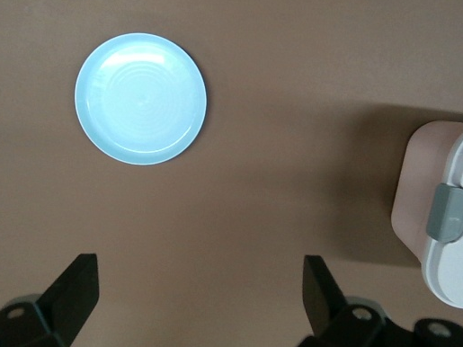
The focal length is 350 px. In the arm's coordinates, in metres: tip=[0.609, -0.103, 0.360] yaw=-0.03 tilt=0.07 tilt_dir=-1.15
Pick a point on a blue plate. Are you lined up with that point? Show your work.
Blue plate: at (140, 89)
Where the gripper would land: (208, 148)
Error right in the image ≈ -0.095 m
Error up in the image ≈ 0.089 m
Image right, in the arm's axes = (cos(yaw), sin(yaw)) = (cos(-0.03), sin(-0.03)) = (1.000, -0.030)
Image up, in the arm's axes = (-sin(yaw), cos(yaw)) = (0.030, 1.000)
Move = error right × image right + error up × image up = -0.095 × (1.000, -0.030) + 0.089 × (0.030, 1.000) = (-0.092, 0.092) m
Goal = tip + move = (0.609, -0.103) + (-0.092, 0.092) = (0.517, -0.011) m
Length of the move = √((-0.092)² + 0.092²) = 0.130 m
Lined up (within 0.02 m)? 0.130 ≥ 0.02, so no
